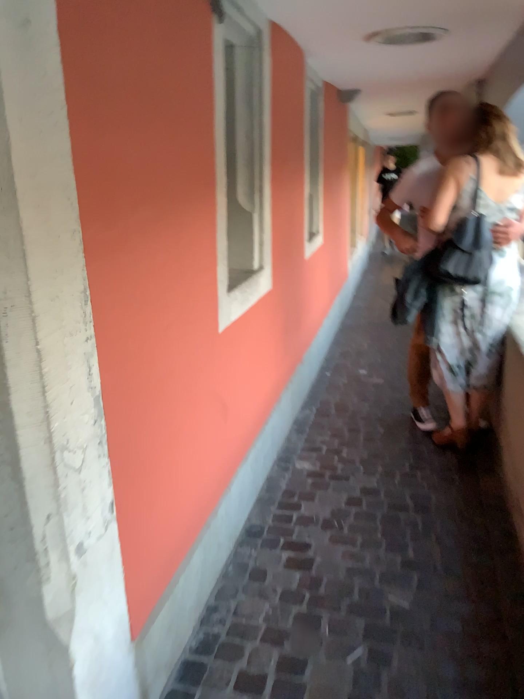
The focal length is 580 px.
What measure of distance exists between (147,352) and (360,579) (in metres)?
1.16

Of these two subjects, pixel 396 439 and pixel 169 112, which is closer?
pixel 169 112

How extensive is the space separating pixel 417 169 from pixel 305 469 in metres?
1.60

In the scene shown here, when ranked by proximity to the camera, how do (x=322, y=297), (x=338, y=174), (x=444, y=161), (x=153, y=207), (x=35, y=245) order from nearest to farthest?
(x=35, y=245), (x=153, y=207), (x=444, y=161), (x=322, y=297), (x=338, y=174)

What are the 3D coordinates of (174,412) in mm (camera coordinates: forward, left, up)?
(1697, 250, -205)

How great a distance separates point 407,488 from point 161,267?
1.67 m

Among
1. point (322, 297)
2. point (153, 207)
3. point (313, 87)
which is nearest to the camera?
point (153, 207)

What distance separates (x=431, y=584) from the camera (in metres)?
2.01

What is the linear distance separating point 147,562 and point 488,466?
1.90 meters

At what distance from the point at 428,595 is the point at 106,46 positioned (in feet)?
6.13

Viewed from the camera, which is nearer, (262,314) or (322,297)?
(262,314)

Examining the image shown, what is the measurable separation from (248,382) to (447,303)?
110 cm

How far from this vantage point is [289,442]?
314cm

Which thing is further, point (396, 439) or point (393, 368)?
point (393, 368)

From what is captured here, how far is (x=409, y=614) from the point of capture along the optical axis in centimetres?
188

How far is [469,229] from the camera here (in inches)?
108

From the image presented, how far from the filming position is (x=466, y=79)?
4.15 meters

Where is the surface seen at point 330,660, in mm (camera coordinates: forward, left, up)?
(1706, -203, -931)

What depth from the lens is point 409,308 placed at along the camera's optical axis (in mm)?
2812

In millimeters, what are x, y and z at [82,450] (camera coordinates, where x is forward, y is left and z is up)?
(1235, 378, -230)

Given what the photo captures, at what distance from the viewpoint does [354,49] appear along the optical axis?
3.20 meters

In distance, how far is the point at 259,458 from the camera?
2.78 m

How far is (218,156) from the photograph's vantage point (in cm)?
205
